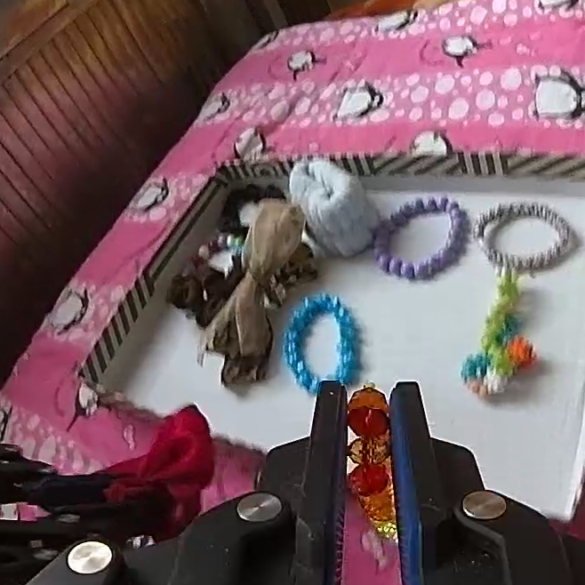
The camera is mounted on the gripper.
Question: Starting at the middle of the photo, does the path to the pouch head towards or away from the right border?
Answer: away from

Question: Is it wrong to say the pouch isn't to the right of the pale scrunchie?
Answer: no

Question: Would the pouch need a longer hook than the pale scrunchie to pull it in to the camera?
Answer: no

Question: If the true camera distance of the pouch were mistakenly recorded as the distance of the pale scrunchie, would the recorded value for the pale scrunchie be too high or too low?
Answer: too low

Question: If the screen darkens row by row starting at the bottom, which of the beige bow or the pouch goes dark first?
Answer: the pouch

